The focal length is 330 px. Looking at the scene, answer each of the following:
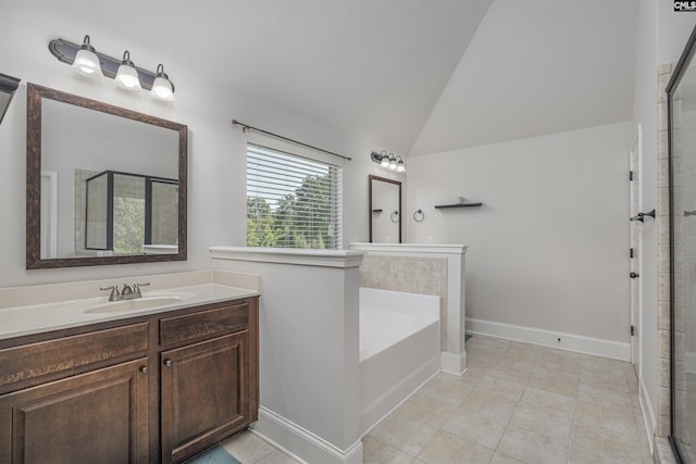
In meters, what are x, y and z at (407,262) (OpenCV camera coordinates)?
(0.58, 0.30, 3.18)

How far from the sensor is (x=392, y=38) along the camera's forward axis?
2.68 metres

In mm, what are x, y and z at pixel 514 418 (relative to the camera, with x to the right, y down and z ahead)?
(1103, 1236, 2148)

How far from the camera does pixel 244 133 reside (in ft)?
8.50

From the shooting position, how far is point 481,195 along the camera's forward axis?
158 inches

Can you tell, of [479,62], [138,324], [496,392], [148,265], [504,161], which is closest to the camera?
[138,324]

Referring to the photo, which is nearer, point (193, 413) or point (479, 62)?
point (193, 413)

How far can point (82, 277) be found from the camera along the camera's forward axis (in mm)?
1840

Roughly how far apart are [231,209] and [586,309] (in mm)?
3634

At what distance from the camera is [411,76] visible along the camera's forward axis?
3.20m

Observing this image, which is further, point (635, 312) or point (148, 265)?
point (635, 312)

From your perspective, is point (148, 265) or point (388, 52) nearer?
point (148, 265)

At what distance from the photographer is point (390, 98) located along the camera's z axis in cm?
337

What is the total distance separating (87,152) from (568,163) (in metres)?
4.19

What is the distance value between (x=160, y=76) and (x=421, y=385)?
2.89 m

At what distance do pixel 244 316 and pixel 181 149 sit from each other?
1221mm

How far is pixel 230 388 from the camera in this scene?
6.15 ft

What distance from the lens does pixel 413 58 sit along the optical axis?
299 cm

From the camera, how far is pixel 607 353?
3.25 metres

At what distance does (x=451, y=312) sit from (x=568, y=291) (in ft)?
5.00

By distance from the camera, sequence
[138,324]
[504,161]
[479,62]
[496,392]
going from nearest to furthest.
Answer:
[138,324], [496,392], [479,62], [504,161]

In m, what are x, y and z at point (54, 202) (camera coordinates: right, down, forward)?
(-1.57, -0.16, 1.74)

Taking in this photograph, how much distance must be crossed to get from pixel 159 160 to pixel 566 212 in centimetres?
383
